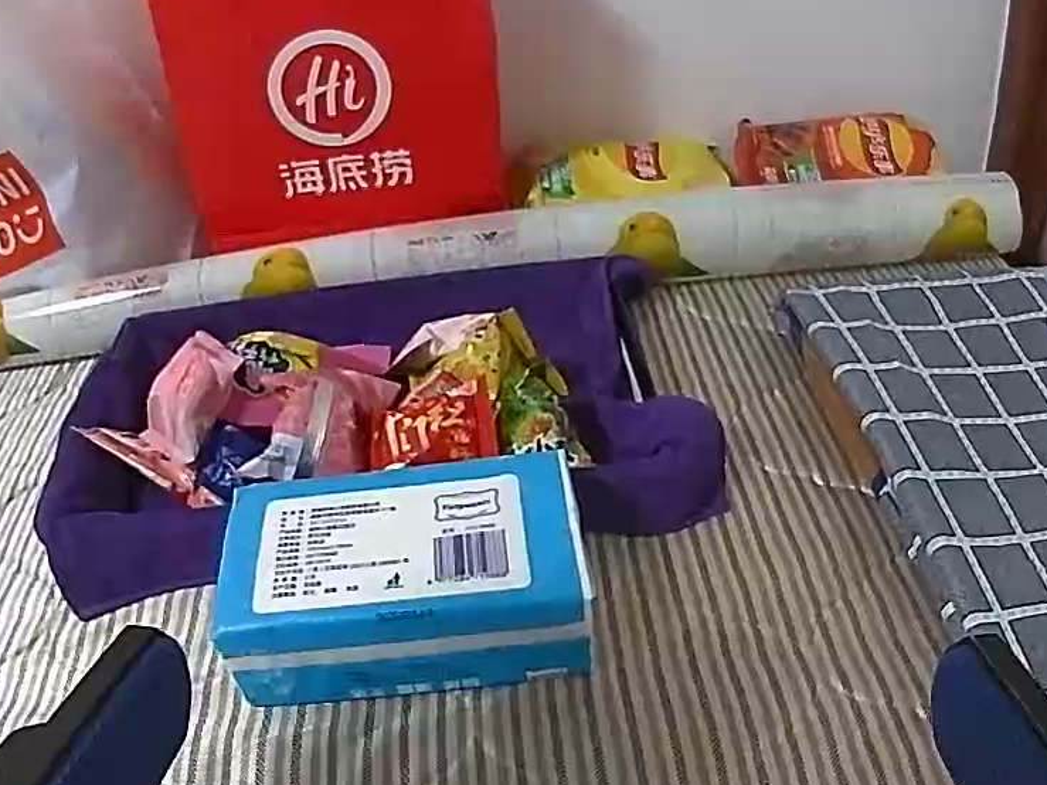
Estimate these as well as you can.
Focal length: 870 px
Question: Taking the camera as the origin, where is the blue tissue pack? Express it as x, y, z in centimetres along x right, y up, z backward.
Answer: (-5.3, -7.6, -34.1)

